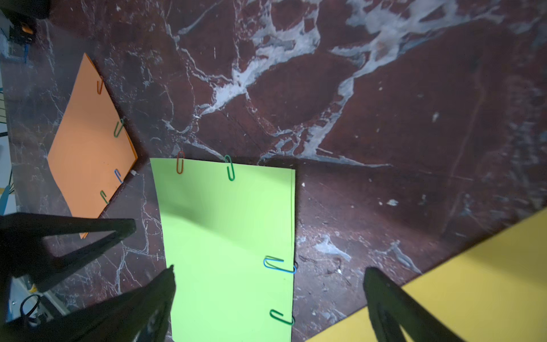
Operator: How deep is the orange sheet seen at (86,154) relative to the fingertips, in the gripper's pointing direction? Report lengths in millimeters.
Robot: 181
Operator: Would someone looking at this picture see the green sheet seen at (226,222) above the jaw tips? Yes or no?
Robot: yes
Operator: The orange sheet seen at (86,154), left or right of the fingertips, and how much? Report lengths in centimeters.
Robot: left 25.5
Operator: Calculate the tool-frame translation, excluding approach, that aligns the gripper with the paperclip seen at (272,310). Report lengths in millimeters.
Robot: right 3 and down 91
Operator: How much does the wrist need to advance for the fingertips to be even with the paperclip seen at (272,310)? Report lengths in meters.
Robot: 0.036
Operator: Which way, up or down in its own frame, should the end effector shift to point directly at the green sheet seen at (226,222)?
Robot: down
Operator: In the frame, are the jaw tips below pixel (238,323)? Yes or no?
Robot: no
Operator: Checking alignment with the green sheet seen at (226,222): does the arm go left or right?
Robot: left
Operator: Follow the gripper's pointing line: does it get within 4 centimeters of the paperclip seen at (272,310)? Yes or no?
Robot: no
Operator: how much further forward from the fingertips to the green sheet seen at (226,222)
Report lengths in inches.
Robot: 3.0
